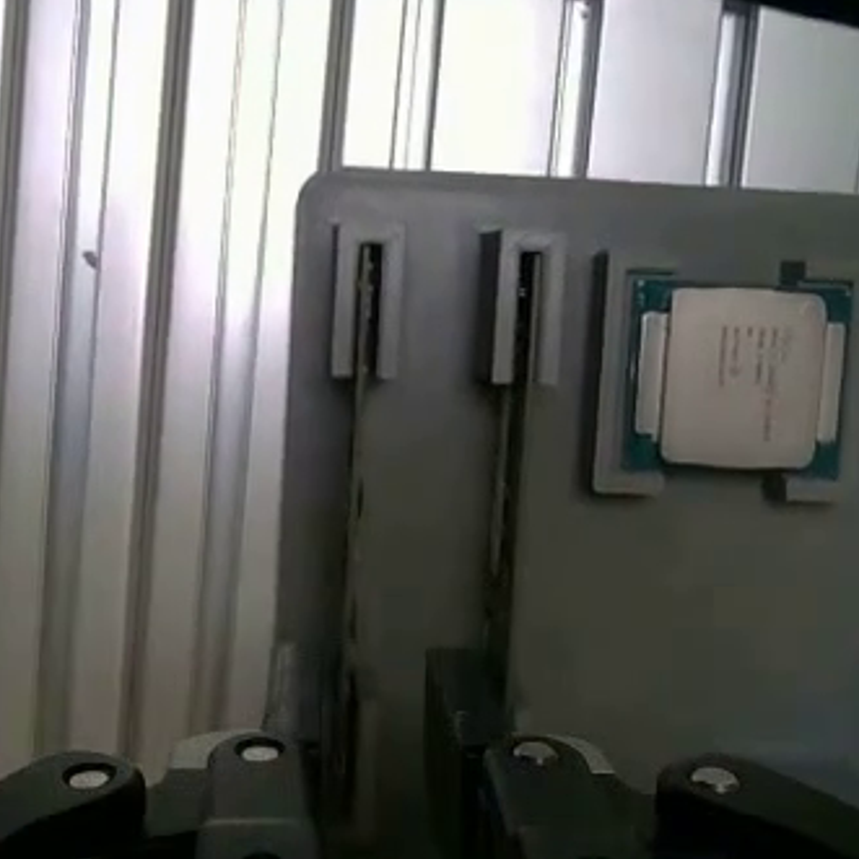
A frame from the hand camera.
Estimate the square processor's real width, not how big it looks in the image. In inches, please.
About 2.1 in.
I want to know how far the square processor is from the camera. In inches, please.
About 9.4 in.
